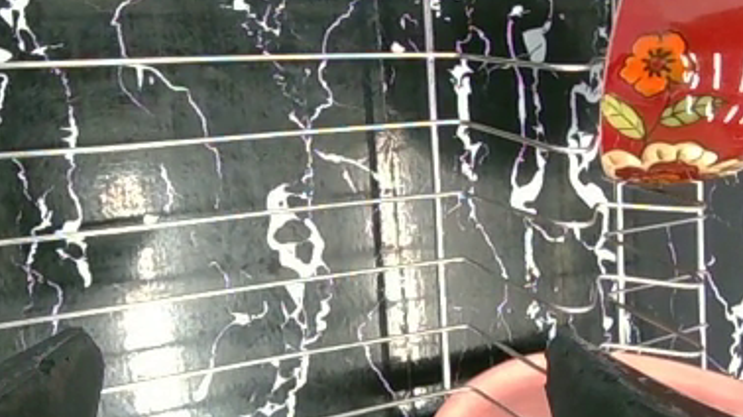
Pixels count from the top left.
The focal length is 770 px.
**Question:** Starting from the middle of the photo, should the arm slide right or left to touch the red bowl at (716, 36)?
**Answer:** right

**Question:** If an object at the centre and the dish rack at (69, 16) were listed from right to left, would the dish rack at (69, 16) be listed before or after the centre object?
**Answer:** after

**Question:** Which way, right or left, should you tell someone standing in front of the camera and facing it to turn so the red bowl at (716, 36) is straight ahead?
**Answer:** left

